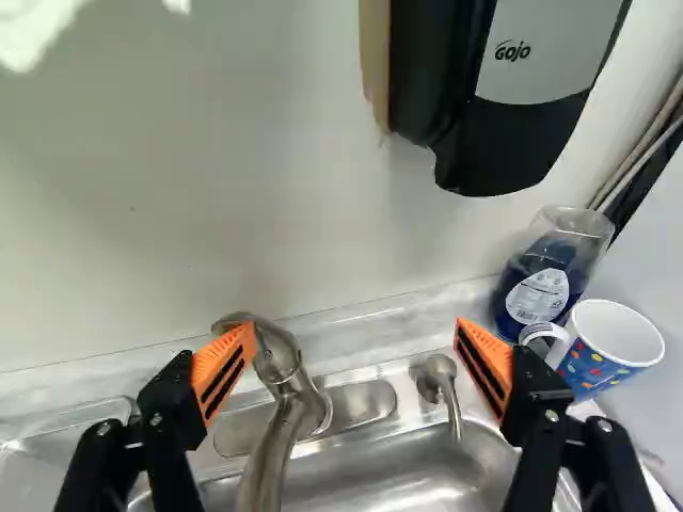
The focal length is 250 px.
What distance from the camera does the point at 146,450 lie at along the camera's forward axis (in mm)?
90

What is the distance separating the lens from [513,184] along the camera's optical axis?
0.184 meters

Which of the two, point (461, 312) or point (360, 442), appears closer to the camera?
point (360, 442)

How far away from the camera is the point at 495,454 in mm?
347

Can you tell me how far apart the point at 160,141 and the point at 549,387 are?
30.0cm

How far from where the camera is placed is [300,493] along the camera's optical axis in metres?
0.402

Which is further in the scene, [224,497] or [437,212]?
[224,497]

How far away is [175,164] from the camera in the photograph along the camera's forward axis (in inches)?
8.50

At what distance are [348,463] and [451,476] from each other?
203 mm

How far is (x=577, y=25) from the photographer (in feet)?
0.410

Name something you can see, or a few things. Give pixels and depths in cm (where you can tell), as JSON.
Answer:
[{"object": "blue bottle", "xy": [538, 283], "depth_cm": 31.4}, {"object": "lever", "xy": [237, 319]}]

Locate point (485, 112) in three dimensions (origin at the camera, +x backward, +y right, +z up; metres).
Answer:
(-0.149, 0.079, 0.092)

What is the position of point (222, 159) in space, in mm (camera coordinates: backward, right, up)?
(-221, -114, 94)

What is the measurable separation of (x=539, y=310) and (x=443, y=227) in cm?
17.3

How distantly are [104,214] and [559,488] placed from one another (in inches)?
22.69

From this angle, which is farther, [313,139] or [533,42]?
[313,139]

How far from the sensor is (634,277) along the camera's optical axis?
0.291m

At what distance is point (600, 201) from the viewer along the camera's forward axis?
0.324 metres
